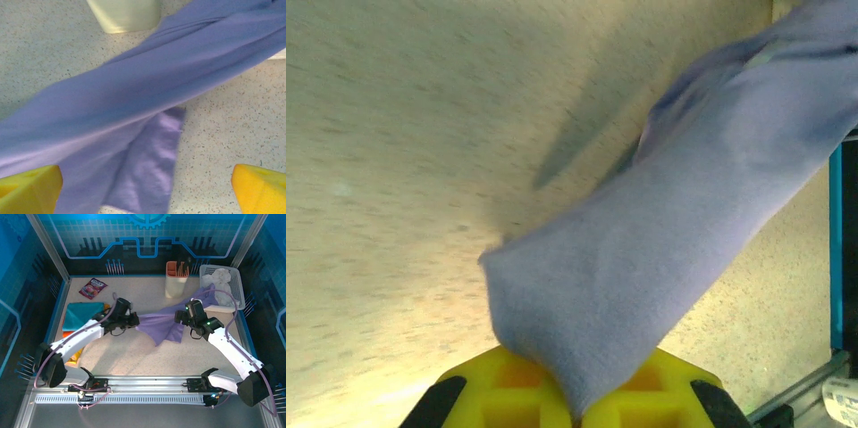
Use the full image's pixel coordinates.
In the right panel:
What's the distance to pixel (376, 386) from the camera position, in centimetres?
about 20.6cm
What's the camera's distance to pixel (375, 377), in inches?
about 8.1in
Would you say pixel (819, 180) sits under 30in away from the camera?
yes
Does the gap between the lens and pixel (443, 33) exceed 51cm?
no
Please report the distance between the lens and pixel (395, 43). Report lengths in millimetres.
about 210mm
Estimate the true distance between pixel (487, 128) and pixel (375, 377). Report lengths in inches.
about 6.8in
